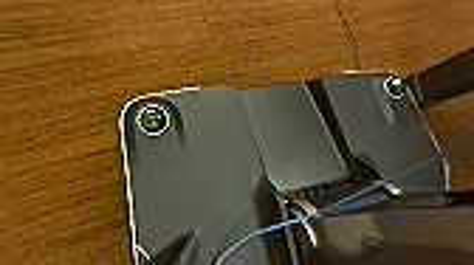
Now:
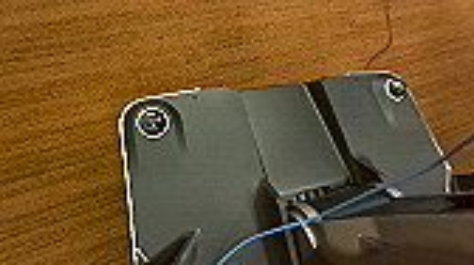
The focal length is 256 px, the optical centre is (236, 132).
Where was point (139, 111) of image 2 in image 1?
[139, 108]
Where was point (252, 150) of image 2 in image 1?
[252, 148]
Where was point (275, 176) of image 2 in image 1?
[274, 173]
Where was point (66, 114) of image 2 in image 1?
[65, 111]
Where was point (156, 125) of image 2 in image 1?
[156, 122]
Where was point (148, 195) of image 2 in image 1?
[148, 193]
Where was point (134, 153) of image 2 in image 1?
[133, 150]
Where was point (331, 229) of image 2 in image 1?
[331, 226]
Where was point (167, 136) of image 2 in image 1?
[167, 133]
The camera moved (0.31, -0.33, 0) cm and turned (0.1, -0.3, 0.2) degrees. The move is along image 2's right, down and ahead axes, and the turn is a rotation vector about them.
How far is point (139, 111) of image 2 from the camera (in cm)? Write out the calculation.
In image 1: (139, 108)
Lens distortion: small
Without the rotation = (139, 108) rotated by (-0.1, 0.3, -0.2) degrees = (140, 109)
Shift in y = 109 − 111 = -2 px, too small to triangulate
Depth by eye ≈ 44.9 cm
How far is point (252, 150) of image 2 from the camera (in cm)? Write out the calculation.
In image 1: (252, 148)
Lens distortion: small
Without the rotation = (252, 148) rotated by (-0.1, 0.3, -0.2) degrees = (253, 148)
Shift in y = 148 − 150 = -2 px, too small to triangulate
Depth by eye ≈ 46.0 cm
